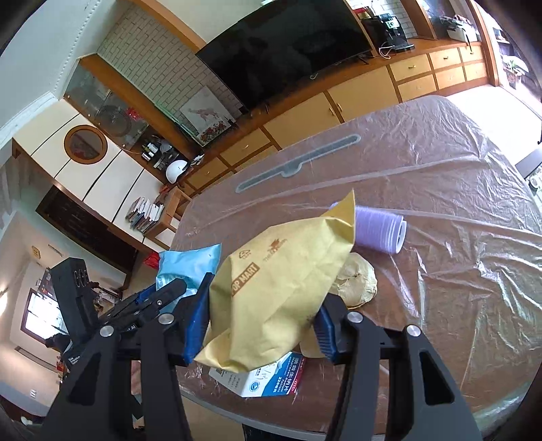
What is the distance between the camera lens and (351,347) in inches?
2.47

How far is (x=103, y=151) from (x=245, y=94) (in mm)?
1608

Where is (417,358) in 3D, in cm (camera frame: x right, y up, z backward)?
(5.6, -4.6, -4.7)

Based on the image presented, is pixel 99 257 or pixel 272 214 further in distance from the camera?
pixel 99 257

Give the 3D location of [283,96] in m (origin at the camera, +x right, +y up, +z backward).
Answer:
(0.194, 1.125, -1.514)

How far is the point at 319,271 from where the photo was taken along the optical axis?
0.080m

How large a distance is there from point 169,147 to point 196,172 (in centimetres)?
50.6

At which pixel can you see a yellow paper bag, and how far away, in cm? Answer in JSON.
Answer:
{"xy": [280, 281], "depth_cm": 7.7}

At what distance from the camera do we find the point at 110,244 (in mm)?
2790

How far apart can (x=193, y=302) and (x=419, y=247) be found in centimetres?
20.3

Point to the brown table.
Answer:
(451, 326)

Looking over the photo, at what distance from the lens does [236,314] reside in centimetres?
7.4

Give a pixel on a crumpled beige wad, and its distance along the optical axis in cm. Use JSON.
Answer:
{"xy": [359, 281], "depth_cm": 16.6}

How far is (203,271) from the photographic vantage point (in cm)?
22.3

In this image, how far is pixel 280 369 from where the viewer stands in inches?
5.71

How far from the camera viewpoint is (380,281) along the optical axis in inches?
6.88

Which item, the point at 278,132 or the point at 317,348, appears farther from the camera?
the point at 278,132

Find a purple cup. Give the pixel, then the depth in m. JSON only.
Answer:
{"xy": [379, 232], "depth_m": 0.164}

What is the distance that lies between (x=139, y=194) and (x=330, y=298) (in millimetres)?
2323

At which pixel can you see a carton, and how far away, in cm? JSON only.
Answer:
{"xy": [267, 378], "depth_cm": 13.4}

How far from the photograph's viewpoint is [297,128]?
1505 millimetres

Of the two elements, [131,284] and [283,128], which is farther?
[131,284]
